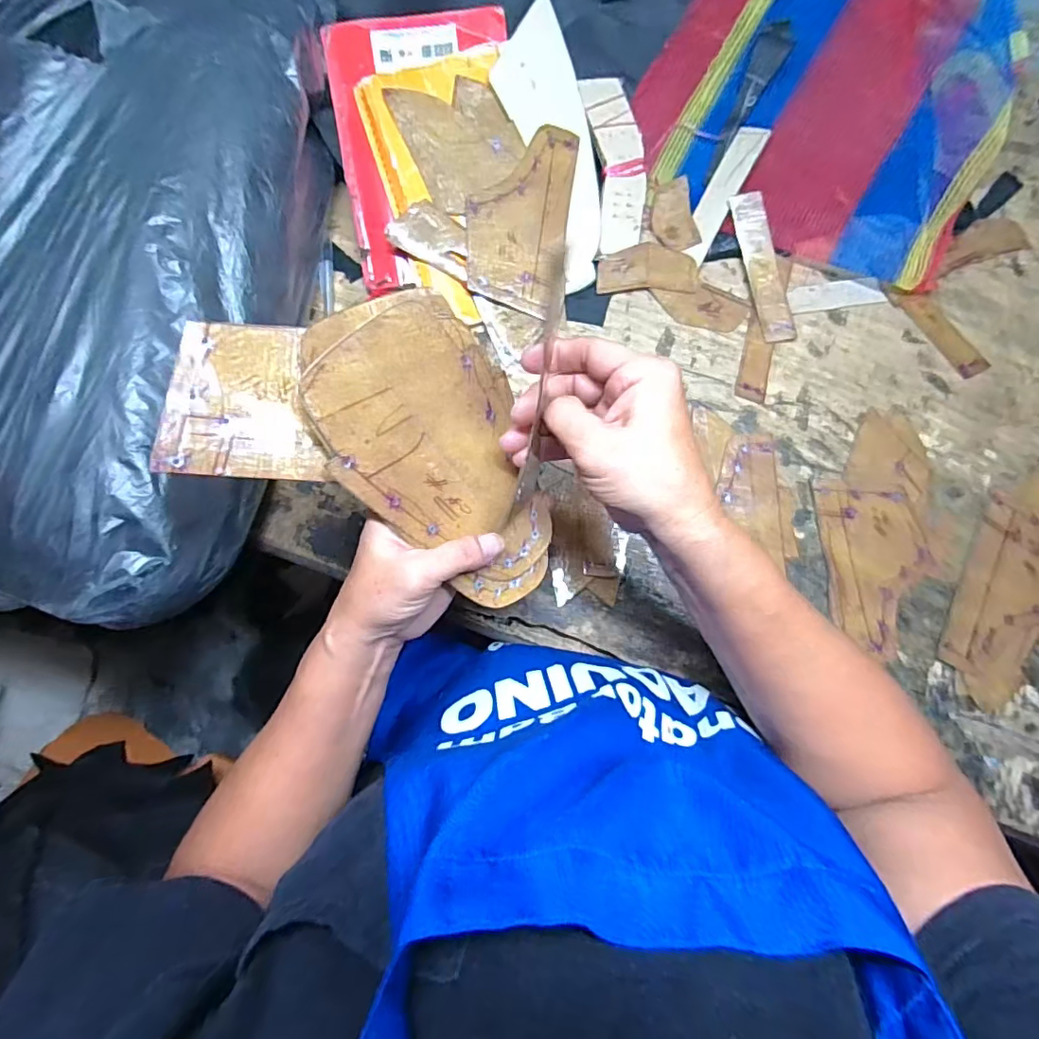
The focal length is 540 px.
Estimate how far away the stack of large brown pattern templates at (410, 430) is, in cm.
30.3
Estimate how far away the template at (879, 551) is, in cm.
41.0
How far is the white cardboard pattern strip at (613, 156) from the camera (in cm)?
44.8
